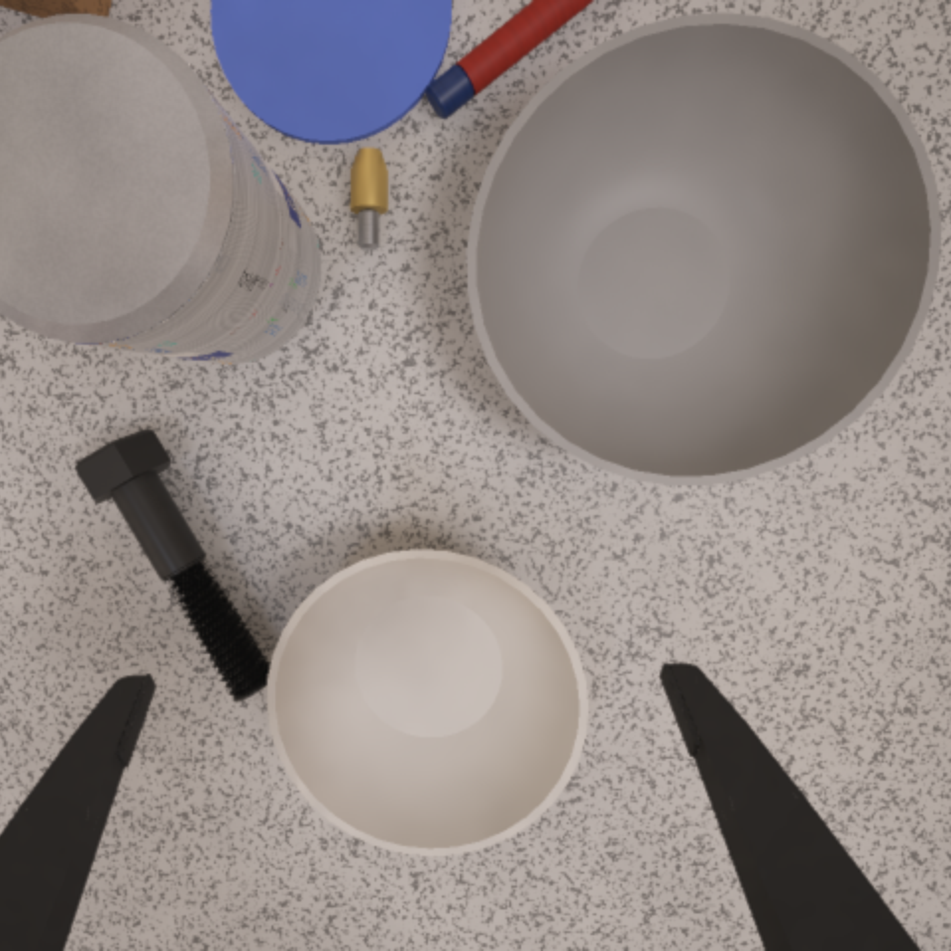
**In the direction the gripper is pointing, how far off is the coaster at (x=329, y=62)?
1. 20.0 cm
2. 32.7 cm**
1.

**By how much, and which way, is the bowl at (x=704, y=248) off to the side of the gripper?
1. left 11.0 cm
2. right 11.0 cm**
2.

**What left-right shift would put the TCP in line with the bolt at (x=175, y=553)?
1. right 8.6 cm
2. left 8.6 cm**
2.

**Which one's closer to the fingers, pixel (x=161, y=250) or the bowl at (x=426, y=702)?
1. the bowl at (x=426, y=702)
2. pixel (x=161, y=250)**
2.

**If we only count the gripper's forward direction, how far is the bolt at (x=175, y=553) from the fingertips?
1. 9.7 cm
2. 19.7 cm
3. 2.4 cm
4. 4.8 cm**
1.

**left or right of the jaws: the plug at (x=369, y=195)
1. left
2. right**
1.

